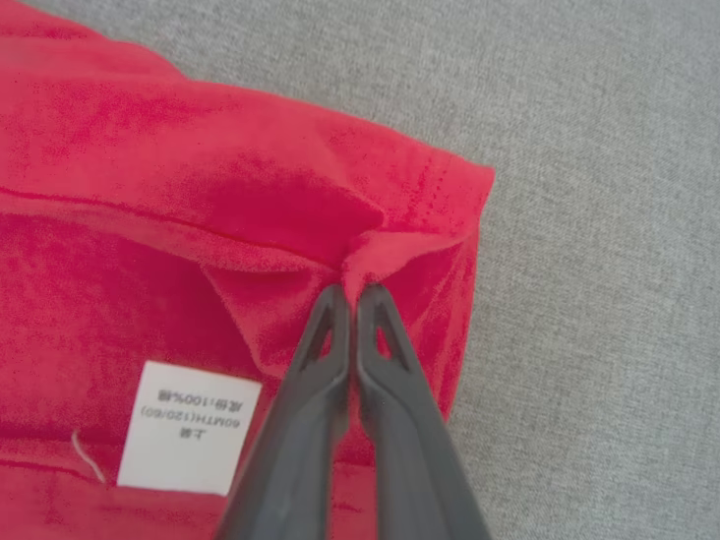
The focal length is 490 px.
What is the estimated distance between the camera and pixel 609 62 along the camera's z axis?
6.72 inches

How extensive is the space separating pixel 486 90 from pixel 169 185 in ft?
0.340

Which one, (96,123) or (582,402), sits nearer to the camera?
(96,123)

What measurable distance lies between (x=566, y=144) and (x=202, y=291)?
0.409ft

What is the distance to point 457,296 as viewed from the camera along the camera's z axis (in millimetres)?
136

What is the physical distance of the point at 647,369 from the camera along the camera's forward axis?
15.9cm

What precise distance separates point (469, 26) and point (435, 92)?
2.8 cm

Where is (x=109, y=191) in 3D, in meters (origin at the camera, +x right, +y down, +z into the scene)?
(-0.054, -0.017, 0.106)

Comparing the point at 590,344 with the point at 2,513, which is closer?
the point at 2,513

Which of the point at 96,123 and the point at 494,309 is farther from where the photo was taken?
the point at 494,309

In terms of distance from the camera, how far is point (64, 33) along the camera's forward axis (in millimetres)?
120

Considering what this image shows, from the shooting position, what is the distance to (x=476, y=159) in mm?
151

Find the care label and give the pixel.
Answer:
[189, 428]

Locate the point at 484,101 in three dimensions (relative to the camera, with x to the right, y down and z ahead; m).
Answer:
(0.040, -0.054, 0.155)

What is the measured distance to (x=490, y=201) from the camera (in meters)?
0.151

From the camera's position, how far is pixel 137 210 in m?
0.107

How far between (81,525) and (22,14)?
0.121m

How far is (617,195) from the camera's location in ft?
0.536
